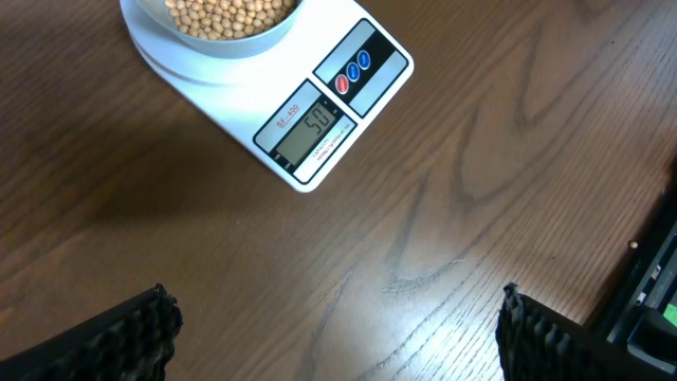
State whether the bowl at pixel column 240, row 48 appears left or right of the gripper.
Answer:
Left, as far as I can tell.
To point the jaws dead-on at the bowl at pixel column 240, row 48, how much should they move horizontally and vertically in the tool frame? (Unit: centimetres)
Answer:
It's 6.5 cm left and 5.7 cm up in the gripper's frame.
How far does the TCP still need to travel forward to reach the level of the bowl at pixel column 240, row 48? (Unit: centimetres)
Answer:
Roughly 17.2 cm ahead of the tips.
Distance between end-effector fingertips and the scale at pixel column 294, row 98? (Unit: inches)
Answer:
Distance is 8.2 in.
